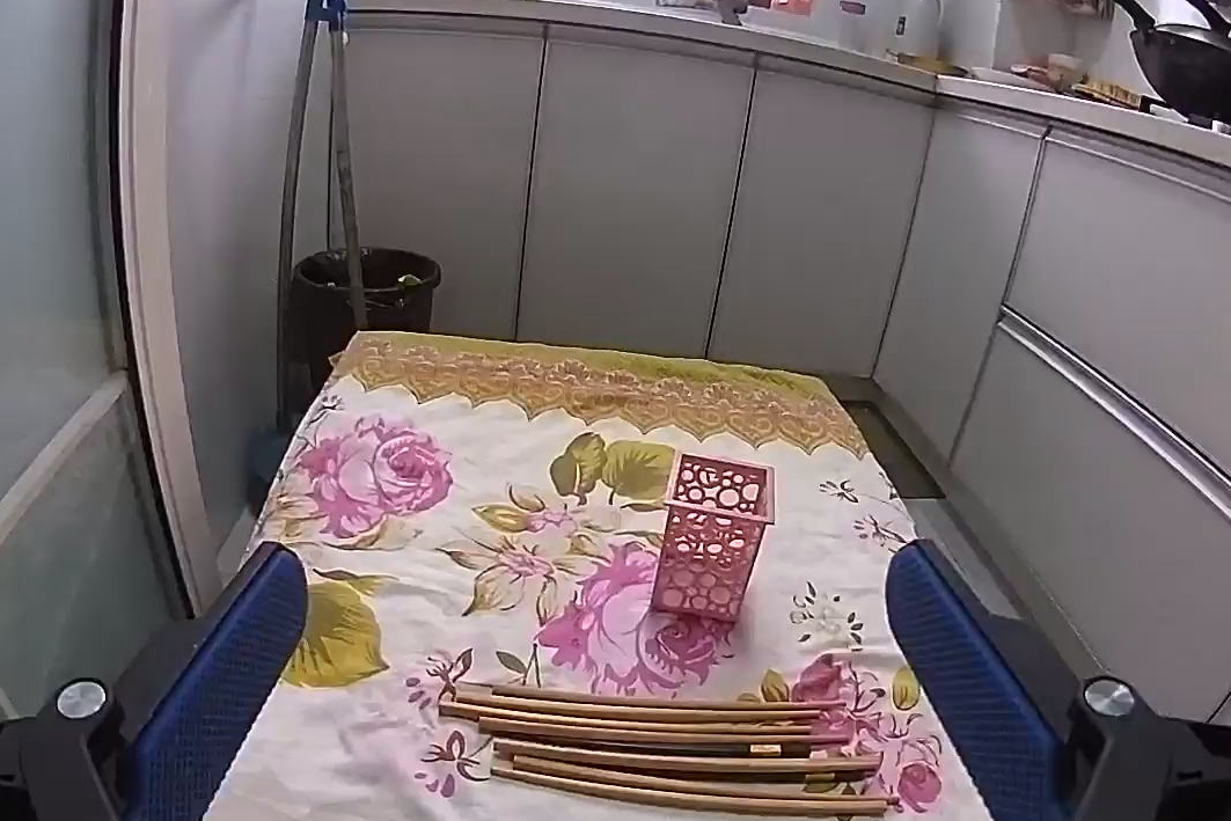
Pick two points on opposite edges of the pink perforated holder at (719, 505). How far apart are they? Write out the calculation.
True span ≈ 7.1 cm
Opposite edges: (664, 531), (759, 547)
Span in pixels = √((759 − 664)² + (547 − 531)²) = 96 px
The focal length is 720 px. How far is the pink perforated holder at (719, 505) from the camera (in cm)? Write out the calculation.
Distance = focal length × true span ÷ span in pixels = 720 × 7.1 ÷ 96 = 53.2 cm
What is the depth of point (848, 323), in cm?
152.9
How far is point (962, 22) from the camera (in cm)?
161.2
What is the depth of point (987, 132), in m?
1.157
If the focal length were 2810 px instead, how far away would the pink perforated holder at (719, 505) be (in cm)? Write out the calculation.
Distance = focal length × true span ÷ span in pixels = 2810 × 7.1 ÷ 96 = 207.8 cm
